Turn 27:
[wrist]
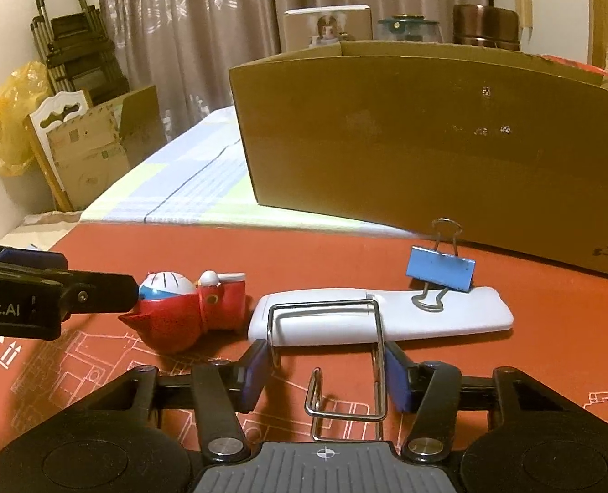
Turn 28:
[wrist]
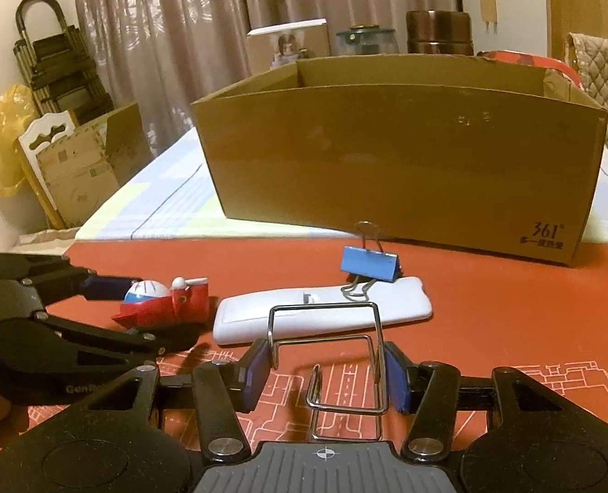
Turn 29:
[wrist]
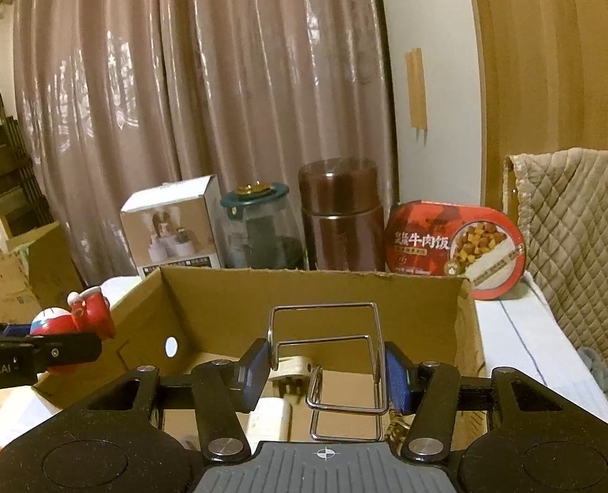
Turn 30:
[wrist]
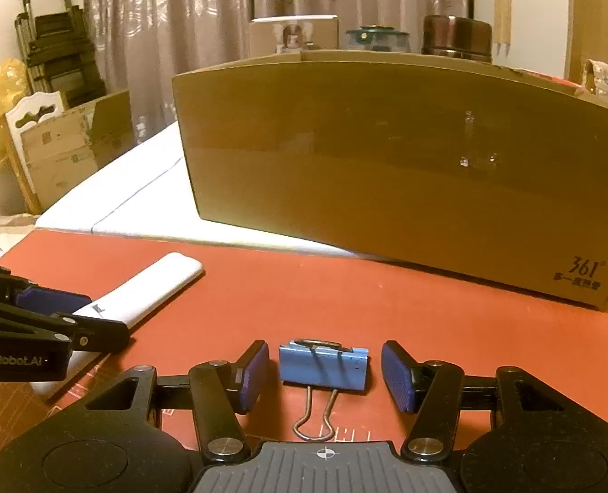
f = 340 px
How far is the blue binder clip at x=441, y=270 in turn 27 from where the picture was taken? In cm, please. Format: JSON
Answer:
{"value_cm": 18.9}
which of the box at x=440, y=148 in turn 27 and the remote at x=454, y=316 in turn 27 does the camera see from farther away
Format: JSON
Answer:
{"value": "box"}
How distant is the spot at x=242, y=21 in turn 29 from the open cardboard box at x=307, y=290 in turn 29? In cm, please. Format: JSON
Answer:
{"value_cm": 128.7}
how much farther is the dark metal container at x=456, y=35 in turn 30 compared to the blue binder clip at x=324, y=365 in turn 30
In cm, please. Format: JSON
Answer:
{"value_cm": 25.8}
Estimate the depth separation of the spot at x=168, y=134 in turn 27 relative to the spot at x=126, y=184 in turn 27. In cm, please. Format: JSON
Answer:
{"value_cm": 127.7}
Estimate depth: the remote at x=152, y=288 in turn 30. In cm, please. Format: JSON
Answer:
{"value_cm": 21.0}
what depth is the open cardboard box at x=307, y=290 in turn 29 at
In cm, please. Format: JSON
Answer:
{"value_cm": 32.8}
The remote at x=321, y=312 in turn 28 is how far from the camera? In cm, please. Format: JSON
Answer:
{"value_cm": 21.2}
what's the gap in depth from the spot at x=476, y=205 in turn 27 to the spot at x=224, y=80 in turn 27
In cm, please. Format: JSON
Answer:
{"value_cm": 126.6}
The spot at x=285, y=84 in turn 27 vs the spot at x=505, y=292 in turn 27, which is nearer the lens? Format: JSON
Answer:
{"value": "spot at x=505, y=292 in turn 27"}
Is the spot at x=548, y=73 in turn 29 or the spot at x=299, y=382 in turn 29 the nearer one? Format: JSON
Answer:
{"value": "spot at x=299, y=382 in turn 29"}
